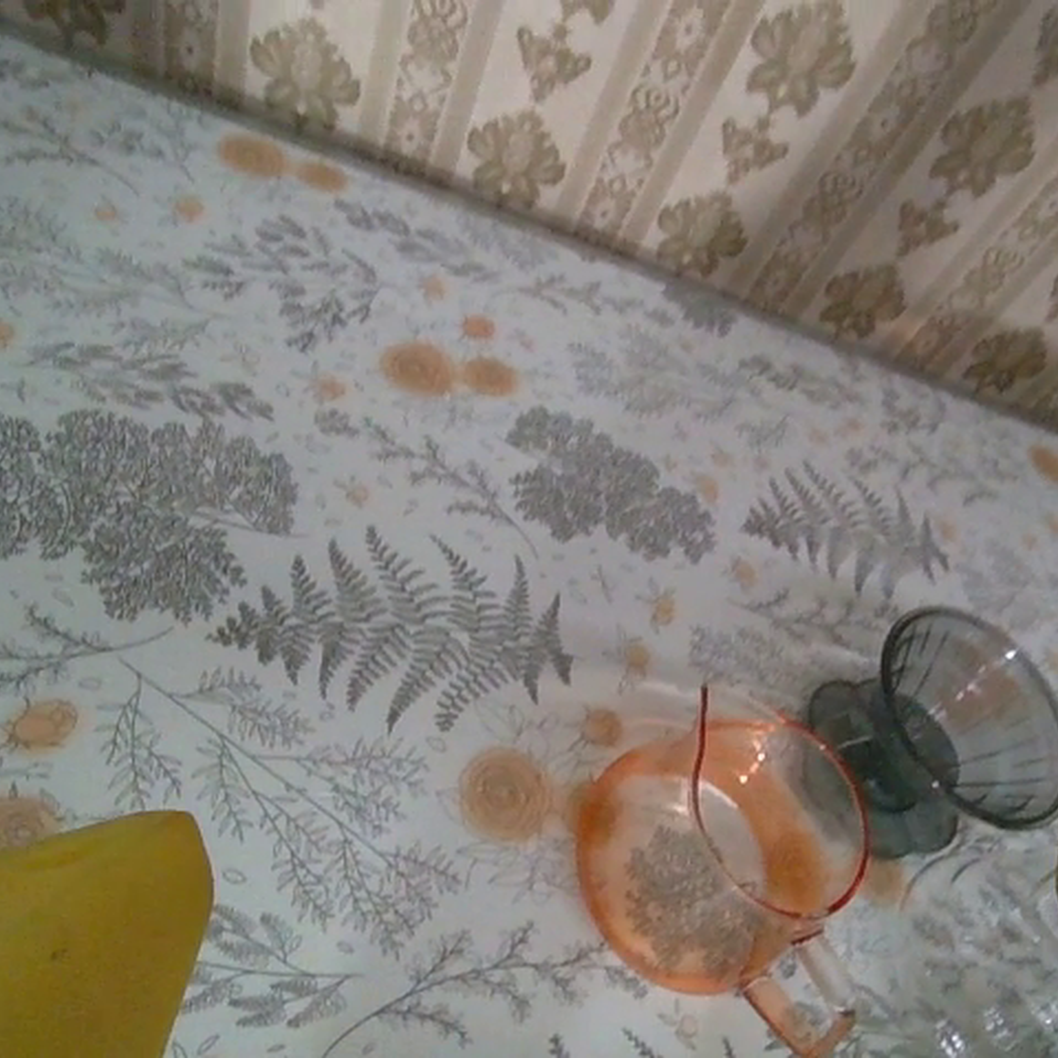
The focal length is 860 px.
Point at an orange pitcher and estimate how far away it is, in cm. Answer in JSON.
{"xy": [743, 827], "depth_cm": 39.3}
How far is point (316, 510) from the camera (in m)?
0.40
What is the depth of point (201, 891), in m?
0.10
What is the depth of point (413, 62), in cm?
53.6
